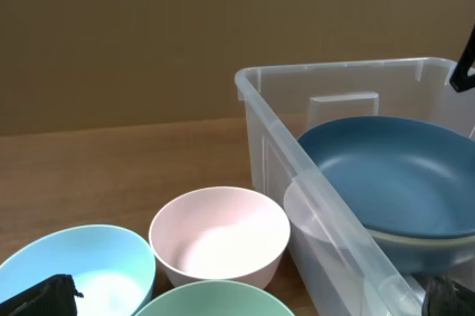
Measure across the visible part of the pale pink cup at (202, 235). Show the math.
True size ≈ 11.7 cm
Edge pixels: (149, 234), (288, 238)
Size in the image = √((288 − 149)² + (238 − 234)²) = 139 px
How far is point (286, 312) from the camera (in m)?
0.23
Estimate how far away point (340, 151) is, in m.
0.43
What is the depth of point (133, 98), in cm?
57.4
